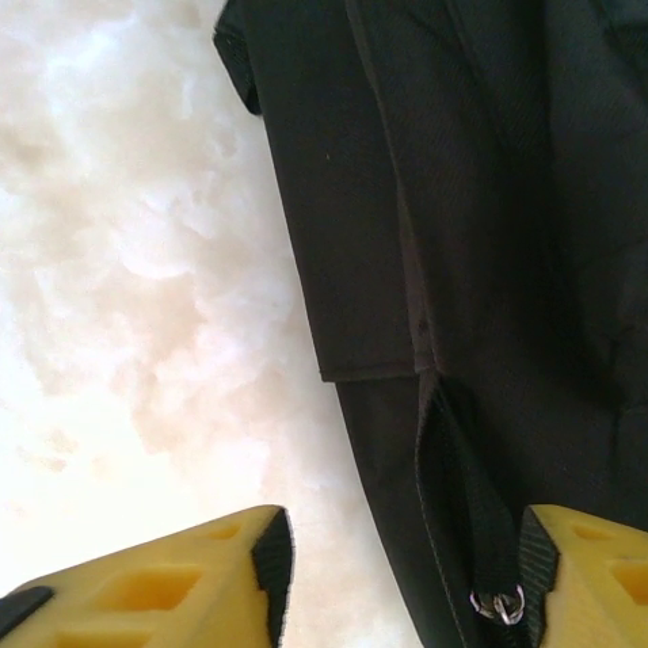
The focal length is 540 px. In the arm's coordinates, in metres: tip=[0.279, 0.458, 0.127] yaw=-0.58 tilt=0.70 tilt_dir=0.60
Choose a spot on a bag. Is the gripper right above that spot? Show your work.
Bag: pixel (561, 209)
Spot straight below the gripper: (312, 479)
Offset right in the picture ≈ 0.033 m
Offset up in the picture ≈ 0.062 m
Picture right, in the arm's axes = (cos(yaw), sin(yaw)) = (cos(-0.58), sin(-0.58)) = (0.836, -0.548)
Picture up, in the arm's axes = (-sin(yaw), cos(yaw)) = (0.548, 0.836)
Move = offset right × picture right + offset up × picture up = 0.033 × (0.836, -0.548) + 0.062 × (0.548, 0.836) = (0.062, 0.034) m
New position = tip + move = (0.279, 0.458) + (0.062, 0.034) = (0.341, 0.492) m
Distance to move = √(0.062² + 0.034²) = 0.071 m
Lined up (within 0.02 m)? 0.071 ≥ 0.02, so no
